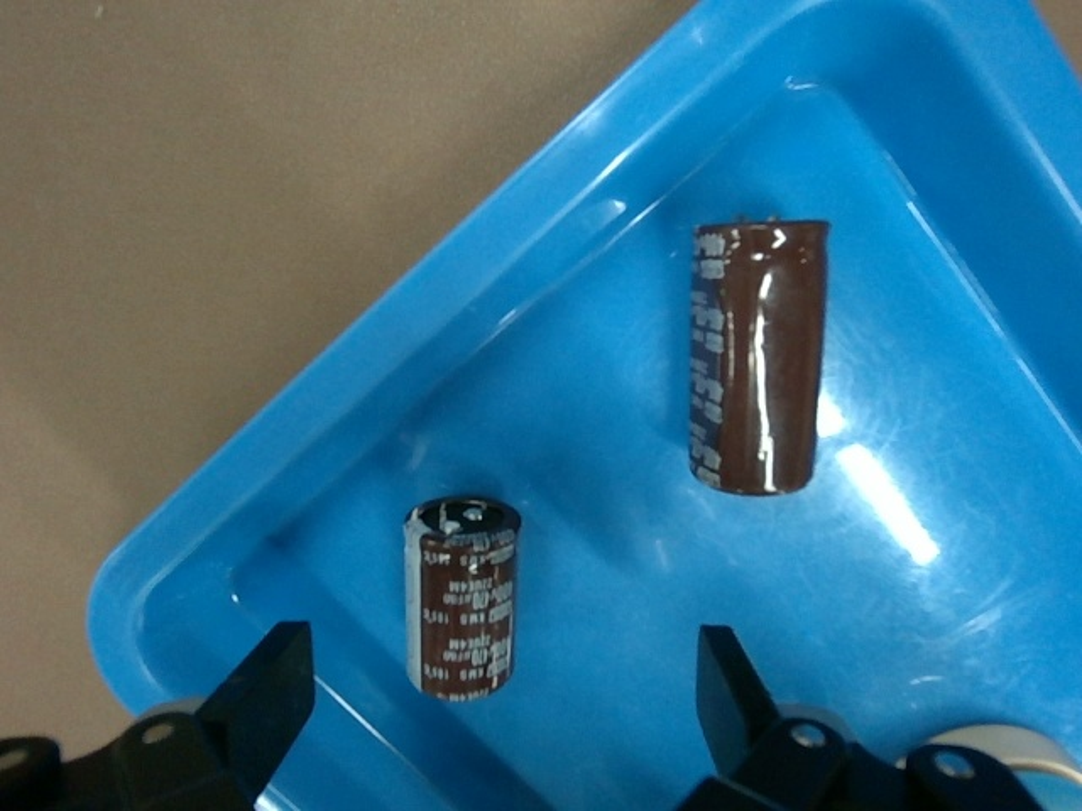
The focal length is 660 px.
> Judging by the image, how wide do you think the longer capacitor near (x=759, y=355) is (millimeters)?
Something like 29 millimeters.
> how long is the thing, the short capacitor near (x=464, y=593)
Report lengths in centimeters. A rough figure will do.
Maybe 5 centimeters.
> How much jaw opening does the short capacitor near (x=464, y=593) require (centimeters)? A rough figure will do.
Approximately 3 centimeters.
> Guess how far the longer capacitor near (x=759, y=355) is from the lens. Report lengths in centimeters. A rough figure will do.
That's 14 centimeters.
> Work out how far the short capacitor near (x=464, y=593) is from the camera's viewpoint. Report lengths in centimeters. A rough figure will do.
It's about 16 centimeters away.
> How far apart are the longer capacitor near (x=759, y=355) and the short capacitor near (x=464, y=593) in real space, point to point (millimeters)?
That's roughly 88 millimeters.
